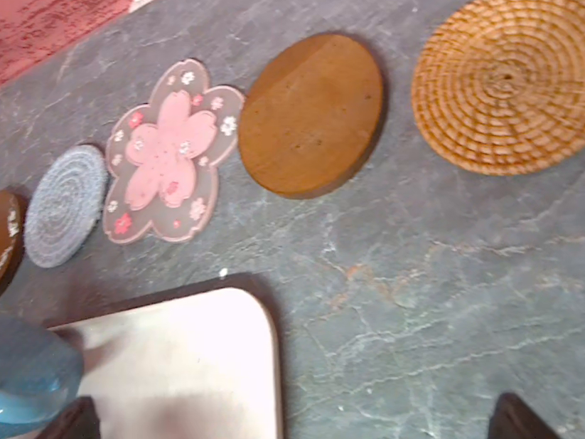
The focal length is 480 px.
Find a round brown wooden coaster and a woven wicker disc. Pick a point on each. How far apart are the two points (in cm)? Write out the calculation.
Round brown wooden coaster: at (316, 99), depth ≈ 31.9 cm
Woven wicker disc: at (519, 78), depth ≈ 25.8 cm
Gap across the image ≈ 10.6 cm
Depth gap = 31.9 − 25.8 = 6.1 cm
Distance = √(gap across the image² + depth gap²) = √(10.6² + 6.1²) = 12.2 cm
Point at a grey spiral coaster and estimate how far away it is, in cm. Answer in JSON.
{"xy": [65, 205], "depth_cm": 43.4}
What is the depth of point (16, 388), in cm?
29.6
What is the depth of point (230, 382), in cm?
28.8
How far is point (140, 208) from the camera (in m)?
0.39
